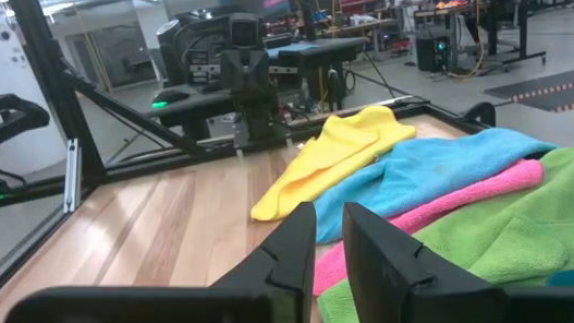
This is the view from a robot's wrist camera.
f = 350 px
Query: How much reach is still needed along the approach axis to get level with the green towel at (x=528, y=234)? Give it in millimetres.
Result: 178mm.
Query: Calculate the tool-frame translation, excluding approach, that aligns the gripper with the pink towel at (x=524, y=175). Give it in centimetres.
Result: Right: 25.2cm / down: 10.7cm.
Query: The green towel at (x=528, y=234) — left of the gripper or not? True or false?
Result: False.
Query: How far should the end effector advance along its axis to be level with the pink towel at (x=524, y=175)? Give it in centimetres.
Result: 27.0cm.
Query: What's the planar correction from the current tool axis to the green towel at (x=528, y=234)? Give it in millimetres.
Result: Right: 203mm / down: 125mm.
